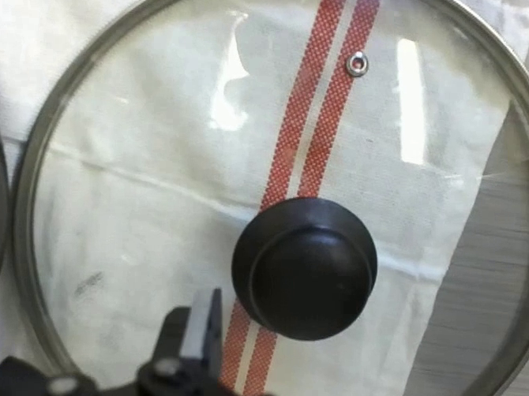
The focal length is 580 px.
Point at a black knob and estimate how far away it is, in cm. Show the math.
Position in the image: (304, 255)
Endpoints: (276, 332), (332, 201)
Apparent size = √((332 − 276)² + (332 − 201)²) = 142 px
True size ≈ 5.9 cm
Depth = focal length × true size / apparent size = 580 × 5.9 / 142 = 24.1 cm
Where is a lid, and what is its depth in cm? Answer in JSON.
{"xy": [297, 80], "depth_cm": 25.6}
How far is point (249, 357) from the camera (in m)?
0.291
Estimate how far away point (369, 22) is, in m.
0.251
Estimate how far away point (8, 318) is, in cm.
27.7
